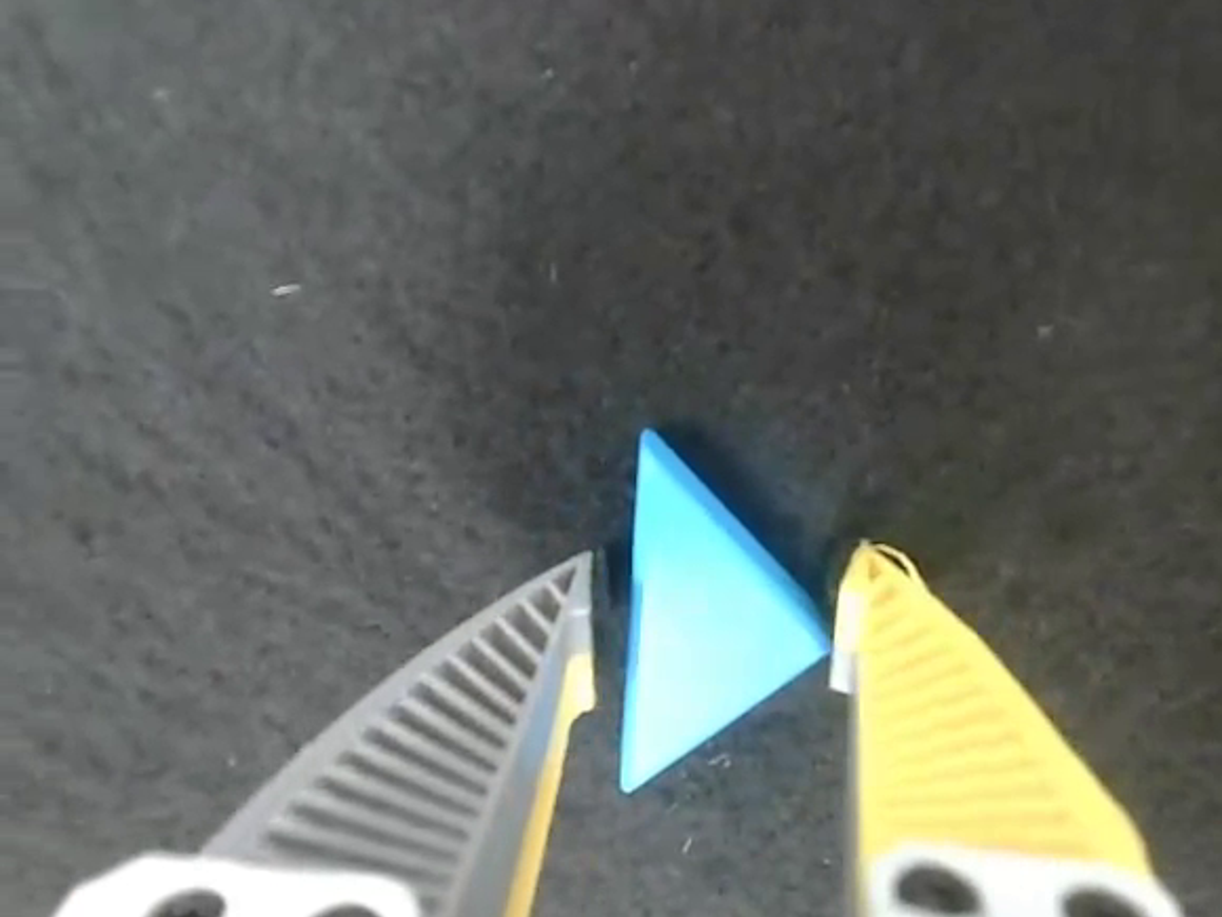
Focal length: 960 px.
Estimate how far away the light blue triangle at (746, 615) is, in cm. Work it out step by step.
Real size: about 2.2 cm
Edge pixels: (629, 609), (823, 620)
Size in the image = sqrt((823 - 629)^2 + (620 - 609)^2) = 194 px
Depth = focal length * real size / size in the image = 960 * 2.2 / 194 = 10.9 cm
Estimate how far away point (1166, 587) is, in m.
0.114
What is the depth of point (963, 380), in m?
0.105
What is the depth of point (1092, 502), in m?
0.110
